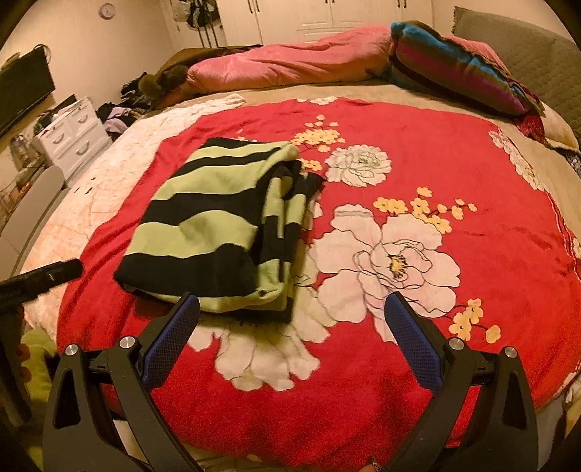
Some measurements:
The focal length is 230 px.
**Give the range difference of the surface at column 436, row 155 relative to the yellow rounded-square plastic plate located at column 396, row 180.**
I can't find the yellow rounded-square plastic plate in this picture.

**Estimate depth: the surface at column 422, row 289.**
Estimated at 18.6cm.

**Measure the straight-line distance from the plush red floral blanket located at column 420, row 152 to the surface at column 345, row 55.**
~56.2cm

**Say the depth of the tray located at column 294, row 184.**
I can't find the tray in this picture.

